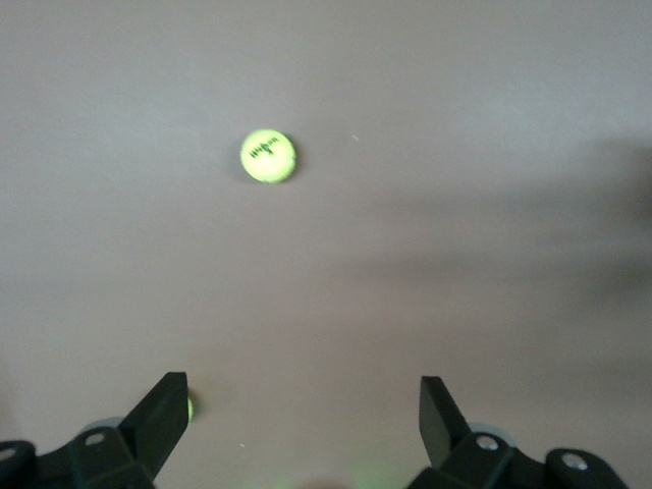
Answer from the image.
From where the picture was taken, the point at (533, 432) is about 26.3 in away.
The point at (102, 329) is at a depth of 24.1 in.
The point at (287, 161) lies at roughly 20.2 in from the camera.
